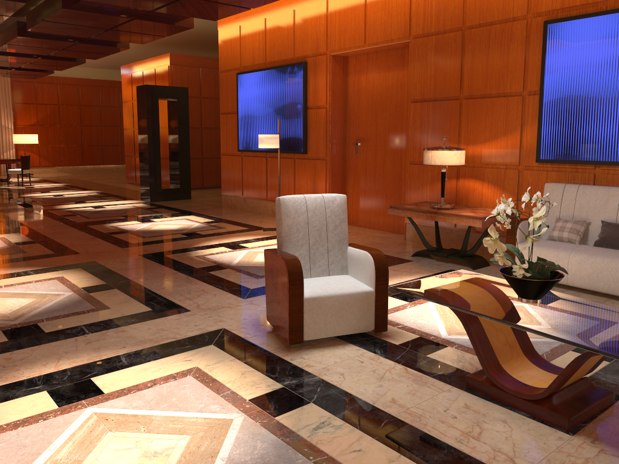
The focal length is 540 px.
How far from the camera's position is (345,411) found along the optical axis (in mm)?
2730

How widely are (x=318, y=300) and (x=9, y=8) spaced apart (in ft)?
23.9

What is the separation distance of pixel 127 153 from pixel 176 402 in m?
14.5

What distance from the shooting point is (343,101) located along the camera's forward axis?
8.37 metres

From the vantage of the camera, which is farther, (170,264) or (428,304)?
(170,264)

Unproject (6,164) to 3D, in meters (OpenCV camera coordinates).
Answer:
(-8.57, -1.30, 15.13)

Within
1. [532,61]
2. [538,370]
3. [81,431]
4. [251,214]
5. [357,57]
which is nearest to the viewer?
[81,431]

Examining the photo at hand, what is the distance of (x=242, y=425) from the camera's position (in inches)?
102

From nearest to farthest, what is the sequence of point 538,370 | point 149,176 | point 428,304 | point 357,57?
point 538,370 → point 428,304 → point 357,57 → point 149,176

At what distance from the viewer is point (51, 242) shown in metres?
7.12

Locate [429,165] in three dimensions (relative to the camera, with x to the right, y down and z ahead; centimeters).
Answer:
(153, -57, 683)

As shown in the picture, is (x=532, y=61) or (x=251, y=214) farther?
(x=251, y=214)

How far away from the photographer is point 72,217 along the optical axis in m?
9.41

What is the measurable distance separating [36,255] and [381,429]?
5205 millimetres

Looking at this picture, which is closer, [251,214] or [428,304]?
[428,304]

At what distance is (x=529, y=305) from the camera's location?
2.89m

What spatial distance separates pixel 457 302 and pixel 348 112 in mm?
5842

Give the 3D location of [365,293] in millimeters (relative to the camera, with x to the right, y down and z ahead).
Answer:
(382, 569, 3655)

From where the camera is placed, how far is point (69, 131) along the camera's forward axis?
21.2 meters

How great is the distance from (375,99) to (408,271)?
3.27 metres

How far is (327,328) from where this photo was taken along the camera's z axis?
141 inches

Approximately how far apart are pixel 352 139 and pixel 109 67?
16.5 metres

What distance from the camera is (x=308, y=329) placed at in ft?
11.6
